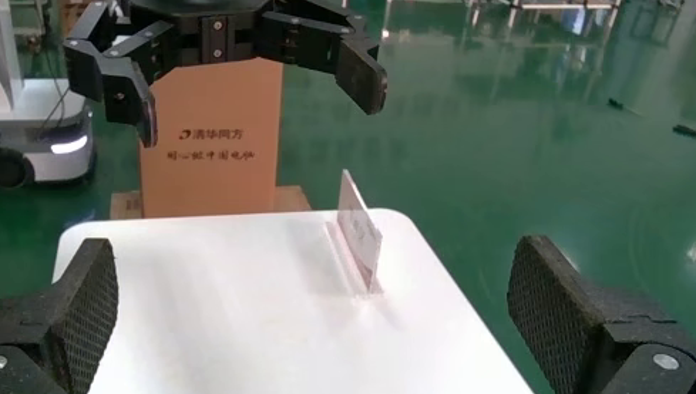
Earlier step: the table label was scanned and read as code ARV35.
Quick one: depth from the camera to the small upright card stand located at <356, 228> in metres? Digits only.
0.92

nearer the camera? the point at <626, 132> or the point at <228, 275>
point at <228, 275>

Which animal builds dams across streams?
Beavers build dams across streams.

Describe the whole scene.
A white table with rounded corners stands in a large room with a shiny green floor, and a thin card stand sits on it. Behind the table is a tall brown carton with Chinese printing, with part of a white machine to the left. Black gripper parts show at the top and on both sides.

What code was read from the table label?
The code read from the table label was ARV35.

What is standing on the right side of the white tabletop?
It is a thin, clear stand holding a whitish card.

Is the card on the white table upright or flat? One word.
Upright

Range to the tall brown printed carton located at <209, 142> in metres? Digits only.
1.85

